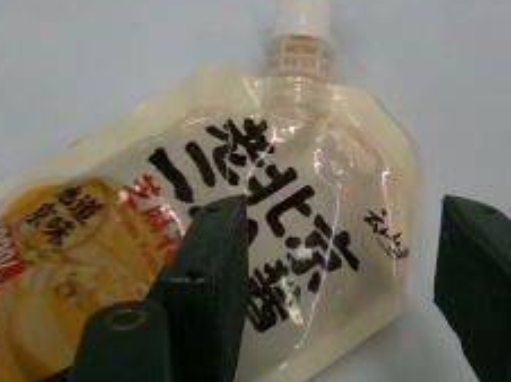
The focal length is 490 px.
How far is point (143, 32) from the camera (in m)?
0.168
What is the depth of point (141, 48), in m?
0.166
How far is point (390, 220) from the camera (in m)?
0.136
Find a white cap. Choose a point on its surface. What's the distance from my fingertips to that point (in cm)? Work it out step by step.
Where the fingertips would meet: pixel (340, 231), depth ≈ 11.2 cm
White cap: pixel (304, 5), depth ≈ 14.7 cm
Forward = object depth − fingertip depth = 14.7 − 11.2 = 3.5 cm
Right of the fingertips ≈ -0.8 cm
Down from the fingertips ≈ -6.6 cm
Distance = √(forward² + right² + down²) = √(3.5² + (-0.8)² + (-6.6)²) = 7.5 cm
